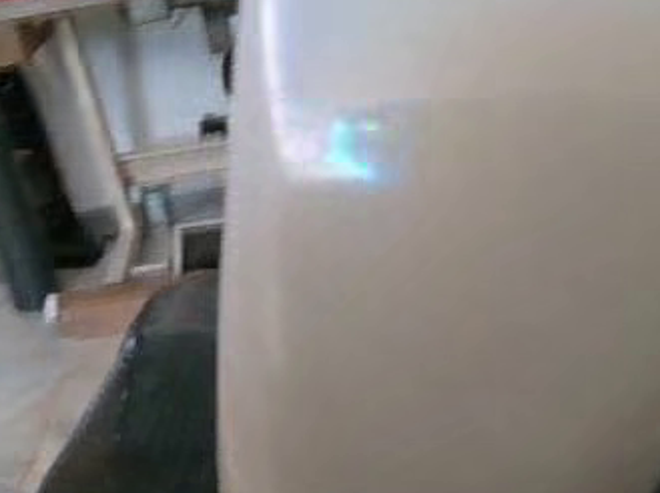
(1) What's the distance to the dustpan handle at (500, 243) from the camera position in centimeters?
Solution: 5.3
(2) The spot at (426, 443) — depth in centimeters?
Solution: 5.9
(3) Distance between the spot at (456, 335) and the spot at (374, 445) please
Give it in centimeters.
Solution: 1.1
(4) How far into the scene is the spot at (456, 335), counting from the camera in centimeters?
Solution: 5.5
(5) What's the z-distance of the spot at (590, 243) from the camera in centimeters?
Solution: 5.3
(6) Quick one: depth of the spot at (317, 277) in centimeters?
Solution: 5.7
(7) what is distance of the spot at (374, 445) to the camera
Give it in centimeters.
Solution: 6.0
